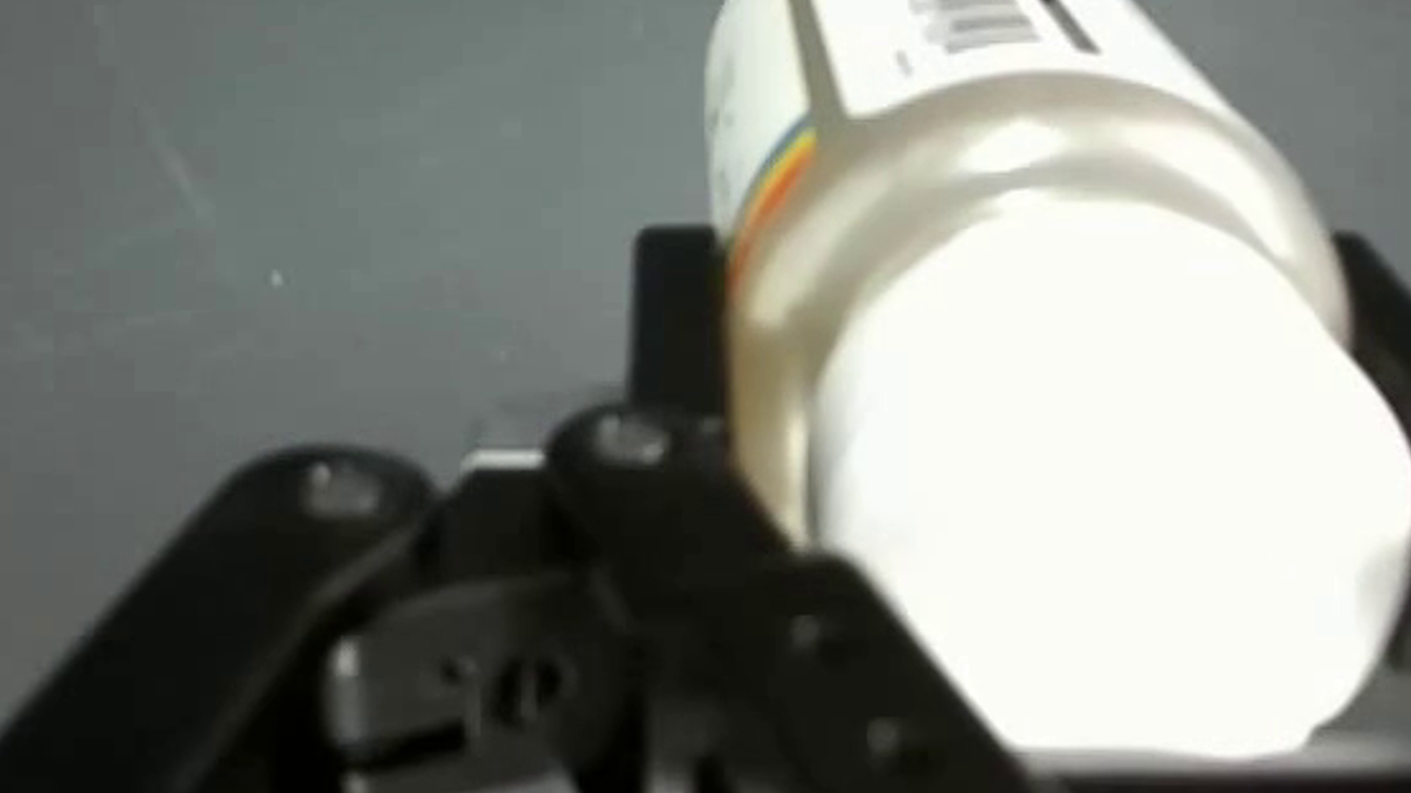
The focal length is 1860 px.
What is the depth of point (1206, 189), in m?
0.145
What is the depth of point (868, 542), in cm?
13.1
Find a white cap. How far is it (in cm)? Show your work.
Location: (1109, 448)
Endpoints: (917, 263), (1333, 712)
Apparent span = sqrt((1333 - 917)^2 + (712 - 263)^2) = 612 px
True span ≈ 4.3 cm
Distance = focal length * true span / apparent span = 1860 * 4.3 / 612 = 13.1 cm
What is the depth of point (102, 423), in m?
0.321
